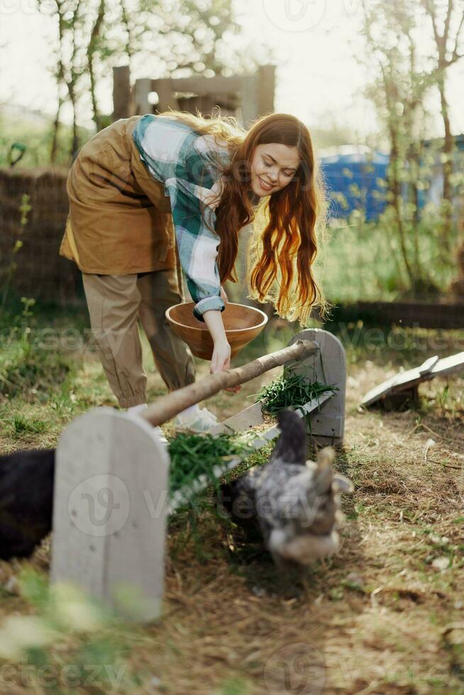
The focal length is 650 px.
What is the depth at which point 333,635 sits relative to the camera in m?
1.77

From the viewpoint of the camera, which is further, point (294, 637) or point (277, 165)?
point (277, 165)

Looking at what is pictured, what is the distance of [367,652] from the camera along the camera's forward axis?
5.58 ft

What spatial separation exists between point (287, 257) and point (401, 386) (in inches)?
48.6

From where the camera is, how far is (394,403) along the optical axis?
3.90 meters

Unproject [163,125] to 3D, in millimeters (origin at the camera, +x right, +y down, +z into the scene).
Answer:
(-282, -915, 2684)

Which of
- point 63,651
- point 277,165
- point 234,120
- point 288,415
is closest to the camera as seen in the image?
point 63,651

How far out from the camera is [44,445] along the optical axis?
3029mm

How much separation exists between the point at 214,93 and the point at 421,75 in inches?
67.6

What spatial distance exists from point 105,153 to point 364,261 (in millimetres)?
3575

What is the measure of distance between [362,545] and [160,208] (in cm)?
171

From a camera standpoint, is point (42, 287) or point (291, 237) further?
point (42, 287)

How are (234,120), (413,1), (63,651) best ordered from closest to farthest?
(63,651) < (234,120) < (413,1)

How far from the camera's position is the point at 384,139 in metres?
5.84

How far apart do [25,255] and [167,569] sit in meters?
4.58

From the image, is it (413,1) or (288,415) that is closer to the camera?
(288,415)

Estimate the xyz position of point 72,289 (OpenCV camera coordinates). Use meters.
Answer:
(-1.51, -0.55, 6.18)

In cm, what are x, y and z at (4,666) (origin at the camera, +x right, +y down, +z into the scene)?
(-54, 76, 156)

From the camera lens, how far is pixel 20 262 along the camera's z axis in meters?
5.98

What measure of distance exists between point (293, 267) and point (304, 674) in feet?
5.76

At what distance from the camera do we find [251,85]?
205 inches

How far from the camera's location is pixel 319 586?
2002mm

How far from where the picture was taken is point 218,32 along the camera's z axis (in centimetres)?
904
